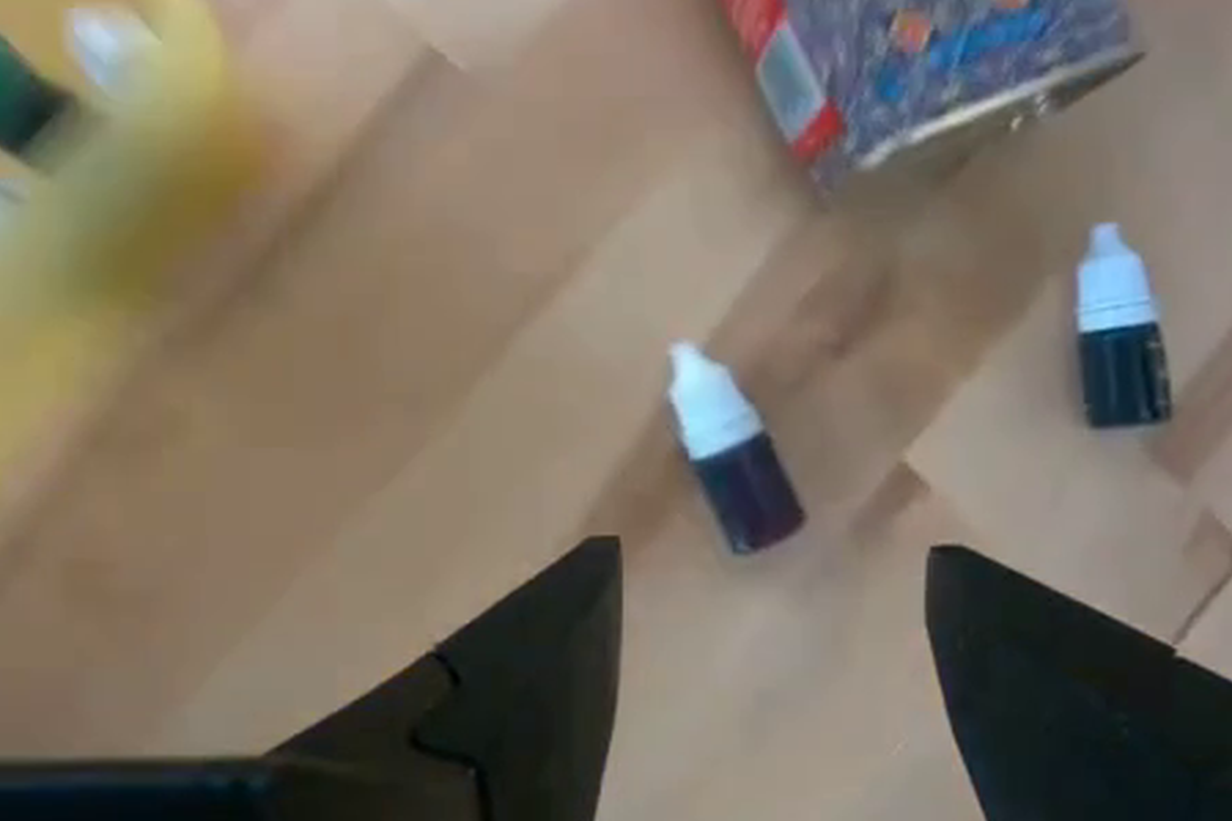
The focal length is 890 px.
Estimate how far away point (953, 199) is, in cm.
21.8
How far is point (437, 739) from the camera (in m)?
0.06
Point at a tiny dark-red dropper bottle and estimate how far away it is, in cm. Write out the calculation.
Position in the image: (723, 432)
Opposite edges: (681, 345), (773, 544)
Apparent size = sqrt((773 - 681)^2 + (544 - 345)^2) = 219 px
Physical size: about 4.9 cm
Distance = focal length * physical size / apparent size = 890 * 4.9 / 219 = 19.9 cm
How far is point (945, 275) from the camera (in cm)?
21.8
